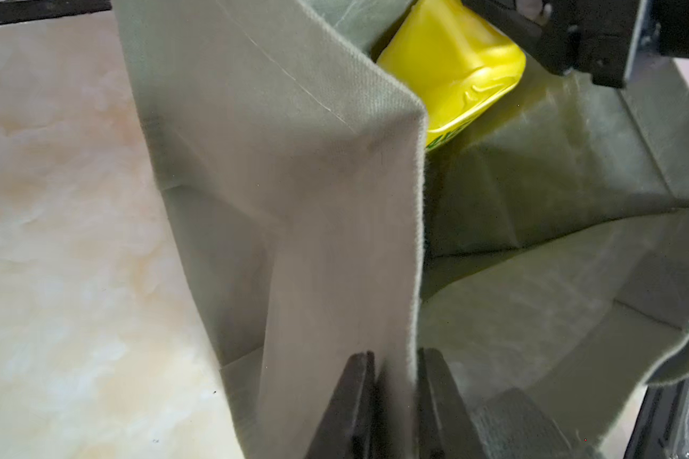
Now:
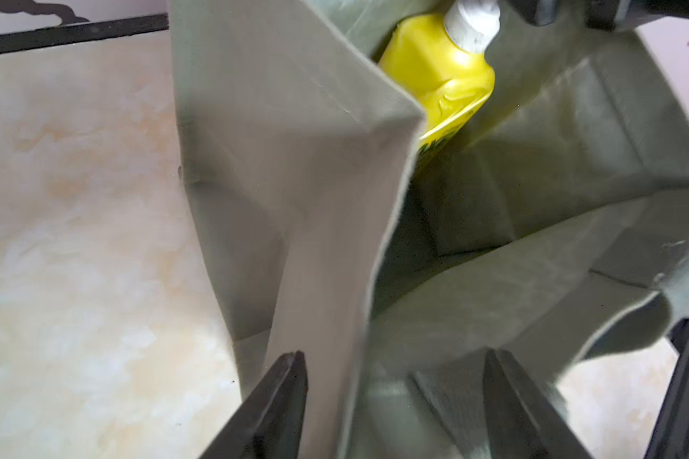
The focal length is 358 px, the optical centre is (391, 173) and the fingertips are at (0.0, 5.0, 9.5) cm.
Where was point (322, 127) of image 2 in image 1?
[302, 129]
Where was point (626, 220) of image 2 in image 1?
[647, 240]
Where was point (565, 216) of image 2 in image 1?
[576, 227]
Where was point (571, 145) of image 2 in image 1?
[580, 155]
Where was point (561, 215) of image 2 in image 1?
[571, 226]
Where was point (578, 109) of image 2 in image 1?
[589, 117]
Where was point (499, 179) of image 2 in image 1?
[500, 182]
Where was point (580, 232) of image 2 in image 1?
[598, 250]
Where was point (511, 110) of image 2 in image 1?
[514, 113]
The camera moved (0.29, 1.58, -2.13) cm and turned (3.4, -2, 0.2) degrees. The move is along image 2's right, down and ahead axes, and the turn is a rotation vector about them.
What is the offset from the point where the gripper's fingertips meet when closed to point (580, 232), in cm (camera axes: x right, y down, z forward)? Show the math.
Same point in image 1: (598, 250)
Lens distortion: small
With the camera's turn undone = (598, 250) rotated by (-3.4, 2, -0.2) degrees = (619, 274)
Disparity in y = 274 - 232 = 42 px
Pixels from centre = 274 - 173 = 101 px
Depth = (focal length · move down - pixels from centre · move ahead) / disparity = (358 · 1.58 - 101 · (-2.13)) / 42 = (565.64 - (-215.13)) / 42 = 780.77 / 42 = 18.6 cm
Right of the camera ≈ 9.8 cm
Down from the camera ≈ 2.9 cm
From the fingertips = (right, down, depth) - fingertips = (9.8, 2.9, 18.6) - (0.0, 5.0, 9.5) = (9.8, -2.1, 9.1) cm
Between the fingers? no
